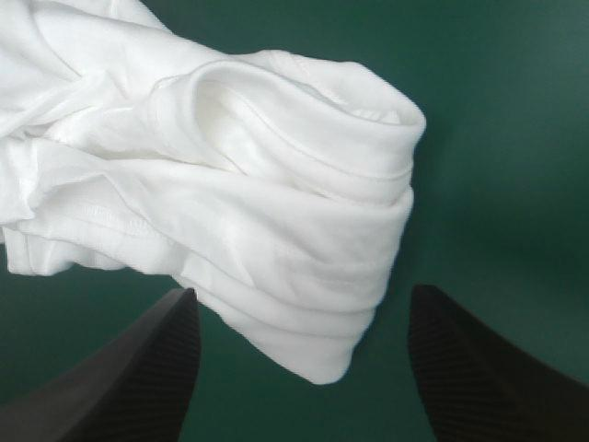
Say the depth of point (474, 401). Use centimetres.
8.2
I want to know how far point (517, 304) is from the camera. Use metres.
0.155
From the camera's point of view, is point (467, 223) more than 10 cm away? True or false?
true
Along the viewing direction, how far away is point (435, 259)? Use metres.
0.174
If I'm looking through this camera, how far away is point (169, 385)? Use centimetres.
10.0
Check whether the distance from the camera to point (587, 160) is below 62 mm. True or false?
false
